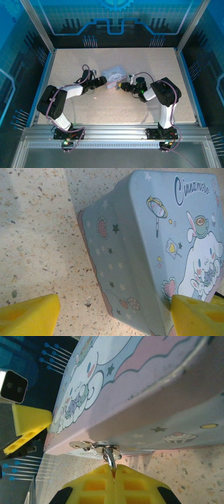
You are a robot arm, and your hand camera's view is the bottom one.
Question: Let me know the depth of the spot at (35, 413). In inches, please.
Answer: 5.9

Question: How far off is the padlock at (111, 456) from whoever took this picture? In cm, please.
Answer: 8.8

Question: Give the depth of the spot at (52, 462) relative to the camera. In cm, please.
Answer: 42.7

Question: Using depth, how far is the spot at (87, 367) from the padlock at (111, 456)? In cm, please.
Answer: 6.1

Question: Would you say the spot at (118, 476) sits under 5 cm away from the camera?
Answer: No.

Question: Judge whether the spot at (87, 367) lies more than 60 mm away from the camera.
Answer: Yes.

